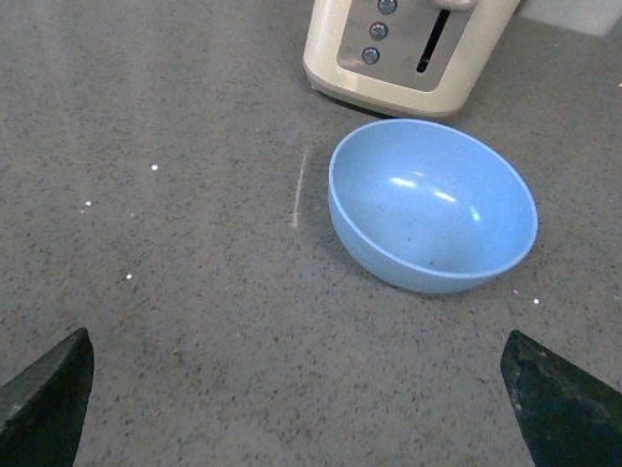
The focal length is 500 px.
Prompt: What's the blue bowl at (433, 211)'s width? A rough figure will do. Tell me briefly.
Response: To fit around the blue bowl at (433, 211), the fingers should spread 13 cm.

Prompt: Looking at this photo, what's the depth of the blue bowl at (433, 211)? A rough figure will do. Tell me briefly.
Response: In camera coordinates, the blue bowl at (433, 211) has a depth of 36 cm.

